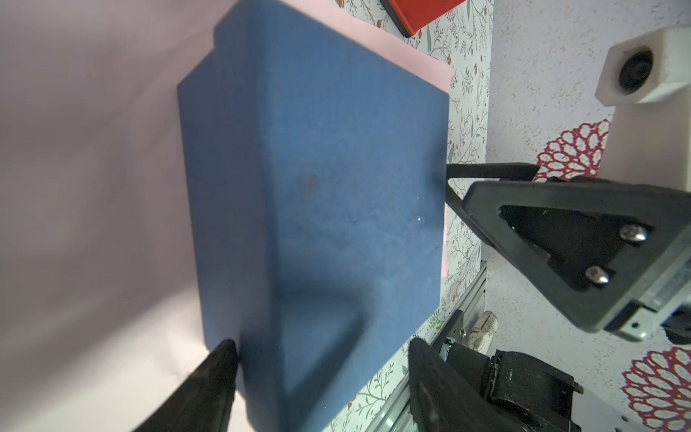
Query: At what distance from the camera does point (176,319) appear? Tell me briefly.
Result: Point (176,319) has a depth from the camera of 11.9 cm.
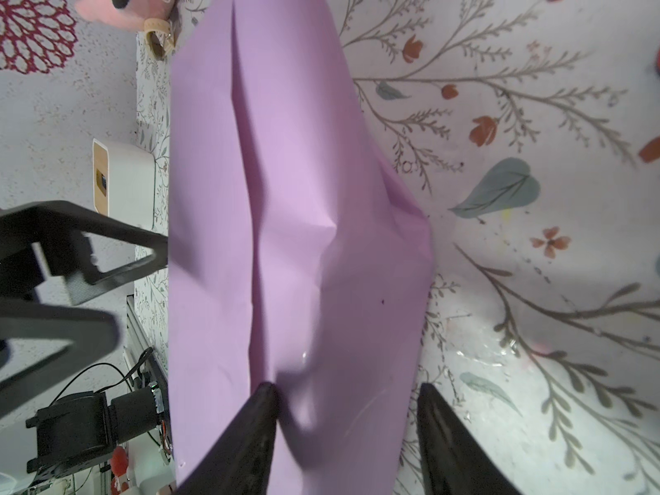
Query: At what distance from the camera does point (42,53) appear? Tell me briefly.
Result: Point (42,53) has a depth from the camera of 50.7 cm.
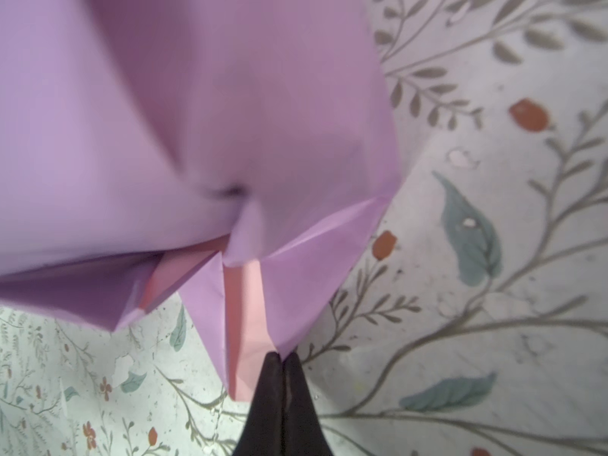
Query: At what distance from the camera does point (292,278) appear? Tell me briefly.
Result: Point (292,278) has a depth from the camera of 10.2 cm.
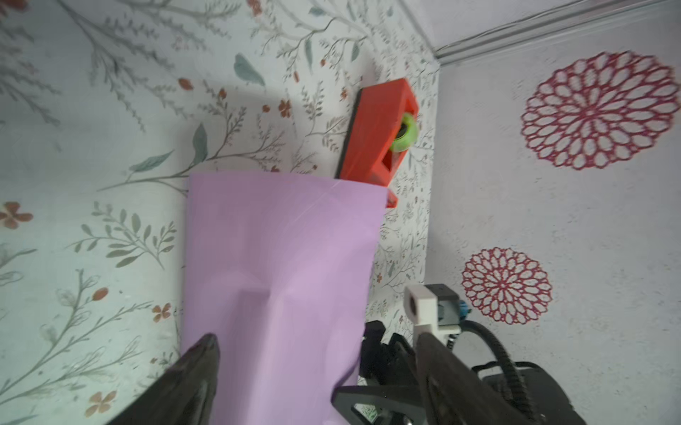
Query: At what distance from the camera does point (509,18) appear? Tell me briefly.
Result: Point (509,18) has a depth from the camera of 51.1 cm.
